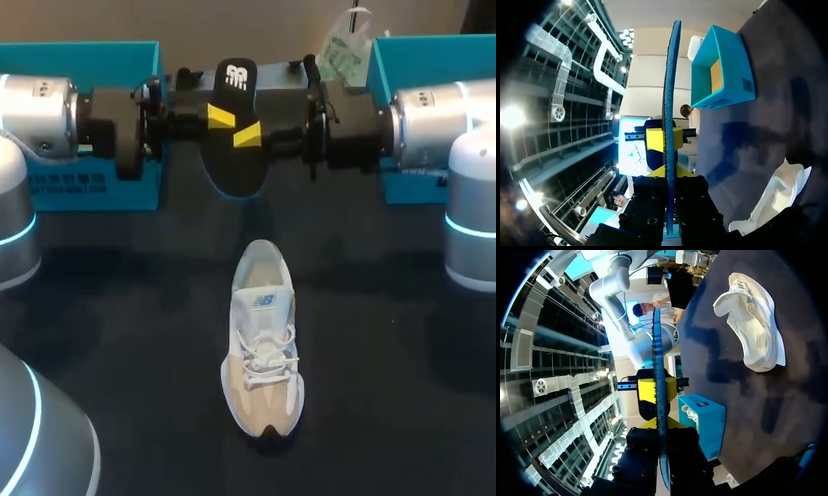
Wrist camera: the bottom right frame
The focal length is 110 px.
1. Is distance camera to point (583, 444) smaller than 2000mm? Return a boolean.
False
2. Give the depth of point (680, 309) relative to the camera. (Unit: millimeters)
About 1259mm.
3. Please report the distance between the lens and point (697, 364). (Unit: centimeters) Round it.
About 68cm.
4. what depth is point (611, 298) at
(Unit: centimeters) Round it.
About 37cm.
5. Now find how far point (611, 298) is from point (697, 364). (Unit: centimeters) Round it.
About 63cm.
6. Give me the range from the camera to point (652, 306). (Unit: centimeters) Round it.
About 121cm.
